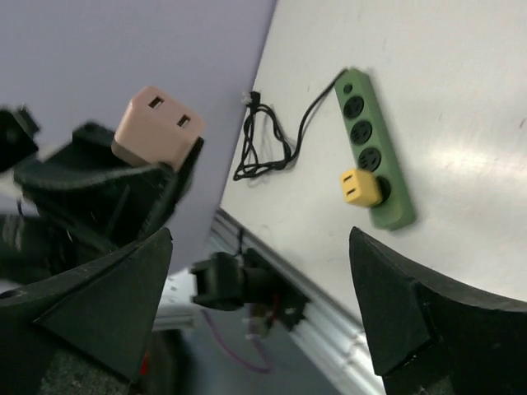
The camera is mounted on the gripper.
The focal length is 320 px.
(1) Viewing the camera frame through a mirror by mistake, on which side of the gripper would the yellow plug seem to be, right or left?
Solution: left
(2) To slide the yellow plug toward the centre of the photo, which side of it should you push on, right or left?
Solution: right
(3) Going by the picture, should the green power strip be shifted right or left to make it more off-centre?
Solution: right
(4) Would shoving the green power strip rightward bring it closer to the middle of the picture?
Solution: no
